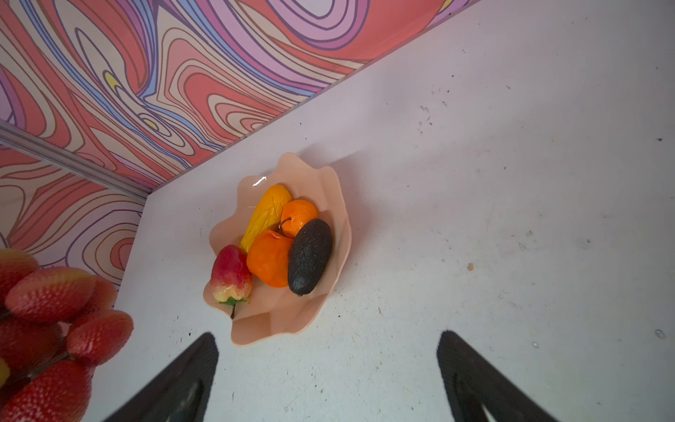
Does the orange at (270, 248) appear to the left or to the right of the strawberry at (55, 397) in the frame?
right
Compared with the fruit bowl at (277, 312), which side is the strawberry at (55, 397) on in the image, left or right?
left
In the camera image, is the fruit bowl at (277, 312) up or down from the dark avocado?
down
